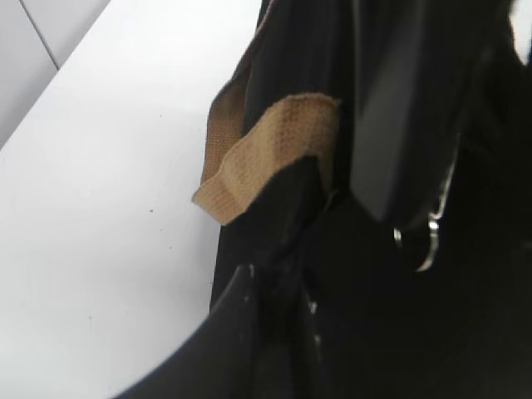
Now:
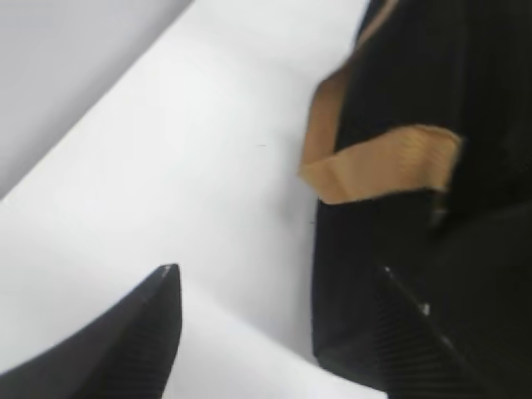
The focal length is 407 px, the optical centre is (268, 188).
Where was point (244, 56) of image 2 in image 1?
[121, 116]
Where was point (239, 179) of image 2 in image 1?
[141, 243]
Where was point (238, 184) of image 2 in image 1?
[141, 249]
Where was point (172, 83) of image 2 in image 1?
[45, 162]
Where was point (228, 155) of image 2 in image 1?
[123, 222]
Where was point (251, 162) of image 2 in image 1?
[151, 222]
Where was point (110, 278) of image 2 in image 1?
out of view
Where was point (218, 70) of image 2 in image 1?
[94, 136]
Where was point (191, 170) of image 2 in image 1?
[84, 250]
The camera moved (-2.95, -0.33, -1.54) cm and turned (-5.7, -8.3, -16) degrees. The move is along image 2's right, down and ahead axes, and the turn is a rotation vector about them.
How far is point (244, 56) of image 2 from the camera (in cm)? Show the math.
In image 1: (121, 116)
Lens distortion: small
With the camera's turn undone = (121, 116) rotated by (5.7, 8.3, 16) degrees = (212, 48)
Shift in x = 212 - 244 = -32 px
Pixels from centre = 212 - 268 = -56 px
Depth = (focal length × move right - pixels from centre × move ahead) / shift = (407 × (-2.95) - (-56) × (-1.54)) / (-32) = (-1200.65 - 86.24) / (-32) = -1286.89 / (-32) = 40.2 cm
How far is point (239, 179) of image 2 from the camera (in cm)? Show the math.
In image 1: (141, 243)
Lens distortion: small
With the camera's turn undone = (141, 243) rotated by (5.7, 8.3, 16) degrees = (199, 174)
Shift in x = 199 - 239 = -40 px
Pixels from centre = 199 - 268 = -69 px
Depth = (focal length × move right - pixels from centre × move ahead) / shift = (407 × (-2.95) - (-69) × (-1.54)) / (-40) = (-1200.65 - 106.26) / (-40) = -1306.91 / (-40) = 32.7 cm
